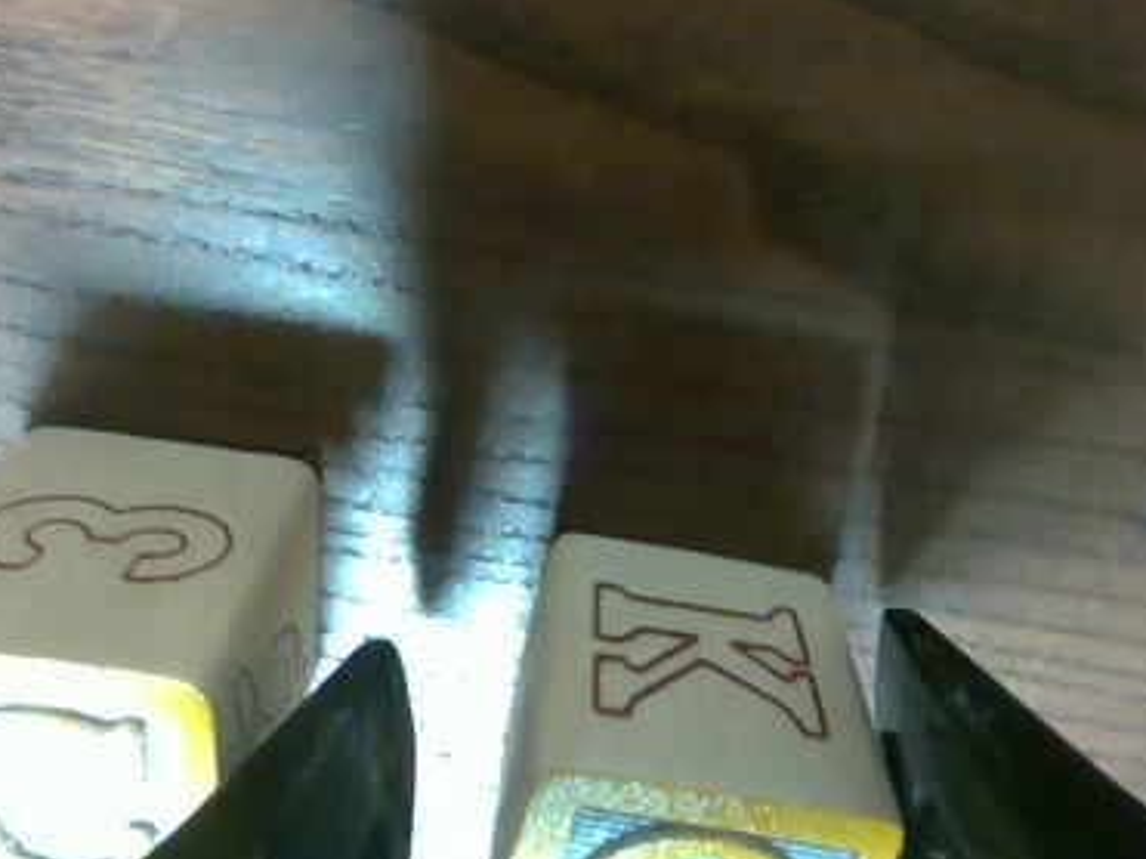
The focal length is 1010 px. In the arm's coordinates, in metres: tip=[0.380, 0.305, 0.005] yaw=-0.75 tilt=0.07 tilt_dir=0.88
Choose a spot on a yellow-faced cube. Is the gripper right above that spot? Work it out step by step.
Yellow-faced cube: at (57, 668)
Where the gripper would land: (611, 712)
Error right in the picture ≈ -0.038 m
Error up in the picture ≈ 0.019 m
Picture right, in the arm's axes = (cos(yaw), sin(yaw)) = (cos(-0.75), sin(-0.75)) = (0.732, -0.682)
Picture up, in the arm's axes = (-sin(yaw), cos(yaw)) = (0.682, 0.732)
Move = error right * picture right + error up * picture up = -0.038 * (0.732, -0.682) + 0.019 * (0.682, 0.732) = (-0.015, 0.040) m
New position = tip + move = (0.380, 0.305) + (-0.015, 0.040) = (0.365, 0.345) m
Distance to move = sqrt((-0.015)^2 + 0.040^2) = 0.043 m
Lined up (within 0.02 m)? 0.043 >= 0.02, so no
